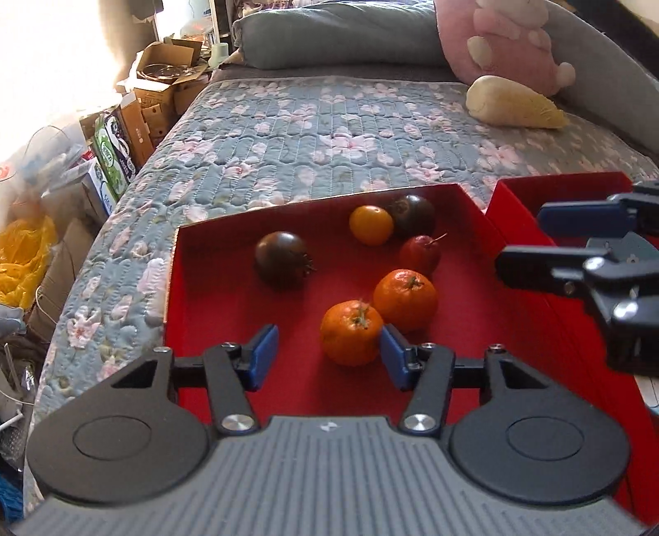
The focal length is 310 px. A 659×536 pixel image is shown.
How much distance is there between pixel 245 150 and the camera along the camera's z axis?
1.113 ft

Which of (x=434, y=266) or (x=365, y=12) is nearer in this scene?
(x=434, y=266)

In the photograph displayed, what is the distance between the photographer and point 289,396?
16.4cm

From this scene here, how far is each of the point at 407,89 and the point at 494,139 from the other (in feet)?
0.647

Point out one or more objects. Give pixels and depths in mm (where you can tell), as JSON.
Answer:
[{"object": "pink plush", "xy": [506, 37], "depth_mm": 411}, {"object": "yellow bag", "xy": [24, 256]}, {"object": "red tray", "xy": [231, 313], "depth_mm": 199}, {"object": "grey pillow", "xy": [338, 37], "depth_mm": 525}, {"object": "floral quilt", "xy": [329, 136], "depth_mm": 360}, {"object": "yellow-orange tomato", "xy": [370, 224], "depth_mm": 227}]

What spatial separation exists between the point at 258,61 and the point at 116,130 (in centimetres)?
96.4

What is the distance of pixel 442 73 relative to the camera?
0.560 meters

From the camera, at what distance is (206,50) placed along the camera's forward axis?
5.247 ft

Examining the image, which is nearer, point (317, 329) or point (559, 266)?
point (559, 266)

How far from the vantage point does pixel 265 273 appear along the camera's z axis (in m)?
0.198

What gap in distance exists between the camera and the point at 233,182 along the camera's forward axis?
0.301m

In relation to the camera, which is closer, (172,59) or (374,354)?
(374,354)

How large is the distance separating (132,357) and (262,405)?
0.100 metres

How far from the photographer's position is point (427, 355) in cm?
10.3

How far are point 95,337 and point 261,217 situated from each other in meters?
0.167

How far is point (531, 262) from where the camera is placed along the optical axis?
0.338ft

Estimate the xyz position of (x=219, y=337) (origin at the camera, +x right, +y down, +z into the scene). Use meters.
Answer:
(-0.071, 0.051, 0.187)

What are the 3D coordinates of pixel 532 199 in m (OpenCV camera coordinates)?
(0.176, -0.052, 0.222)
